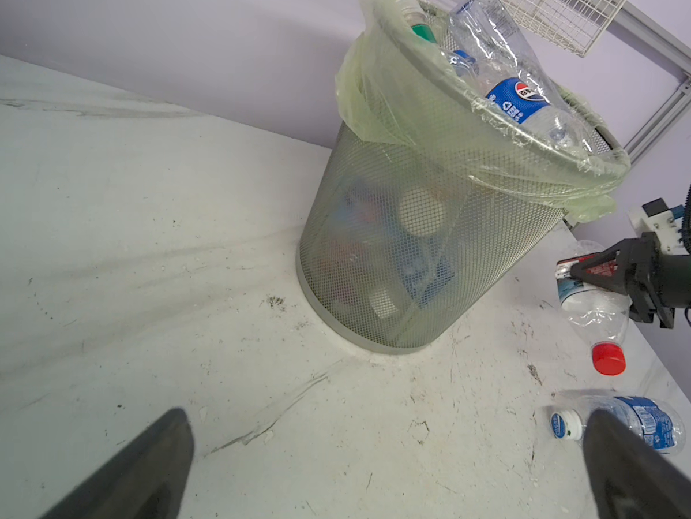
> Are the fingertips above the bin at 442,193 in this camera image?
no
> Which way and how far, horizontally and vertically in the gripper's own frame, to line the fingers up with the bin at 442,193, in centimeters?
right 3.9 and down 3.8
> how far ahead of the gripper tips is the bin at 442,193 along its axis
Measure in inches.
8.5
